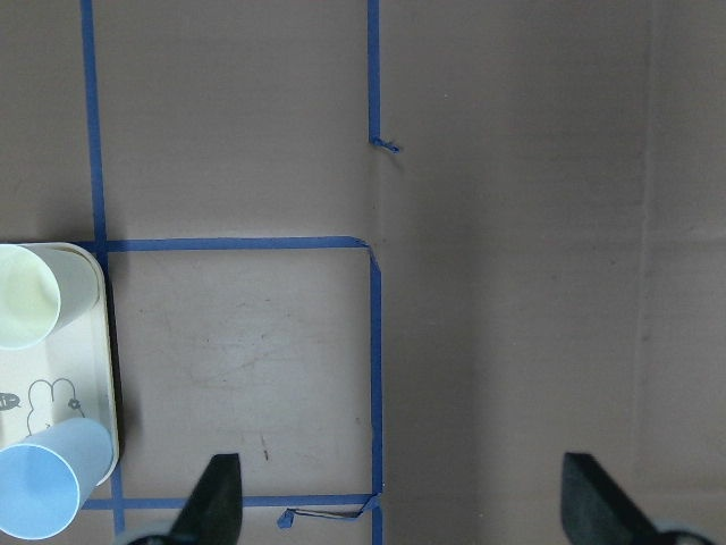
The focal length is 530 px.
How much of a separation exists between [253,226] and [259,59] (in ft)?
0.46

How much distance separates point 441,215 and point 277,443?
0.837ft

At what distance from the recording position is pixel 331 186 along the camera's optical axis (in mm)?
458

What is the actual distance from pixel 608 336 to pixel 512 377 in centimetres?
9.5

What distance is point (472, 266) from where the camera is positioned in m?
0.47

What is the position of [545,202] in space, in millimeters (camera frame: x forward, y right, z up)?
(463, 158, 63)

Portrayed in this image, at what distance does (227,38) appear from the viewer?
17.47 inches

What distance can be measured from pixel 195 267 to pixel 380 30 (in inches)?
10.19

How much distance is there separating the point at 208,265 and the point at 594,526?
0.40 meters

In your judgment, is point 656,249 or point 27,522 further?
point 656,249

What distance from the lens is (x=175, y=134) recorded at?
0.45 metres

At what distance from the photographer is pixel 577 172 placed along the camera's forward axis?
1.511ft

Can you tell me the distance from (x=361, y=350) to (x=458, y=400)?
0.330 ft

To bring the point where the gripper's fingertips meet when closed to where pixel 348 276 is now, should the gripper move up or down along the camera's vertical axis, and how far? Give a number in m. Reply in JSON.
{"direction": "up", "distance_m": 0.056}

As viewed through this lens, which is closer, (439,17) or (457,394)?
(439,17)

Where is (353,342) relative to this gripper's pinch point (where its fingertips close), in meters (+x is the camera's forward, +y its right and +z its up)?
(0.313, -0.024, -0.003)

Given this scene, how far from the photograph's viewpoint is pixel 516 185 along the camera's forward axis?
0.46m

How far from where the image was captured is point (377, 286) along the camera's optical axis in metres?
0.47

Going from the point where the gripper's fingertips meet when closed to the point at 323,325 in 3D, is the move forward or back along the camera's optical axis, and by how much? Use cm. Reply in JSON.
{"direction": "forward", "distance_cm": 31.1}

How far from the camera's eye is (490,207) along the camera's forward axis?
46.2 centimetres

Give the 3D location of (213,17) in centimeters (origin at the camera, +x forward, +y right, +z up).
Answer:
(44.2, -12.8, 21.6)

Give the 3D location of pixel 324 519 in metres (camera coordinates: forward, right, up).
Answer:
(0.491, -0.038, -0.228)

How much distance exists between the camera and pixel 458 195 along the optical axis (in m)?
0.46

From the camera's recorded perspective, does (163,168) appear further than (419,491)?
No

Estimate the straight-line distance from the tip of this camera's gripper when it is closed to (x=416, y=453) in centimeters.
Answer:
34.5
